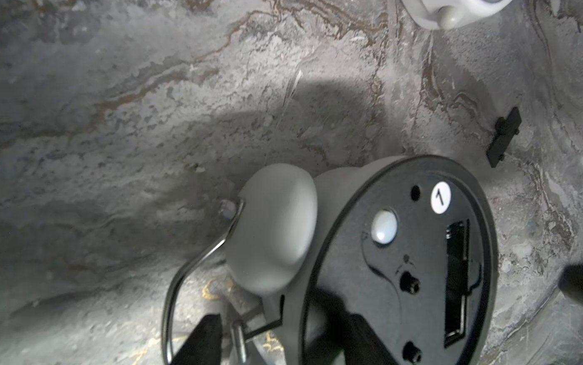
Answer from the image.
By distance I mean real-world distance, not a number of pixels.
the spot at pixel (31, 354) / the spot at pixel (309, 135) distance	140 millimeters
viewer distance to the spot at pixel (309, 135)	148 millimeters
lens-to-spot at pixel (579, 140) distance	317 millimeters
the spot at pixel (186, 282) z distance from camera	124 millimeters
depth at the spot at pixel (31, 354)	100 millimeters
